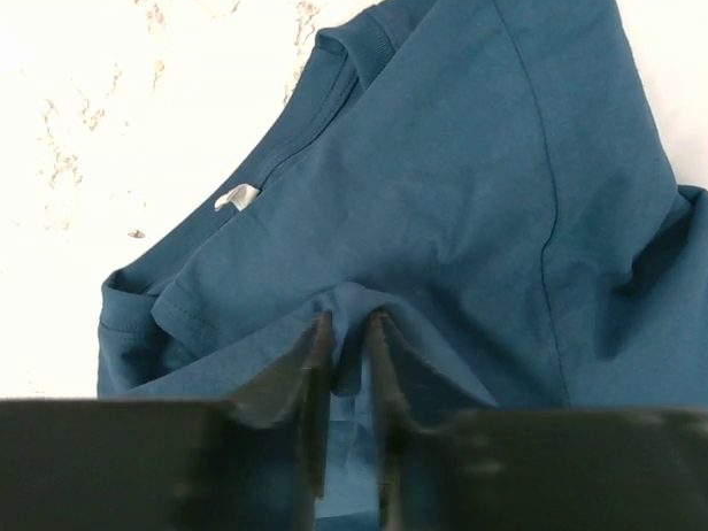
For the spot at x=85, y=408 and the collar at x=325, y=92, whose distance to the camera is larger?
collar at x=325, y=92
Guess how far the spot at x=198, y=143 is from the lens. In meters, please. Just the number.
0.233
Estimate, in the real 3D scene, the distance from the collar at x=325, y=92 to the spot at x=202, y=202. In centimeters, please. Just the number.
8.4
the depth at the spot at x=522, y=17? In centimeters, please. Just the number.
16.3
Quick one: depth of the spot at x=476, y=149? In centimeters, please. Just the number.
17.6
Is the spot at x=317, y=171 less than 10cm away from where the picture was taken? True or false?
False.
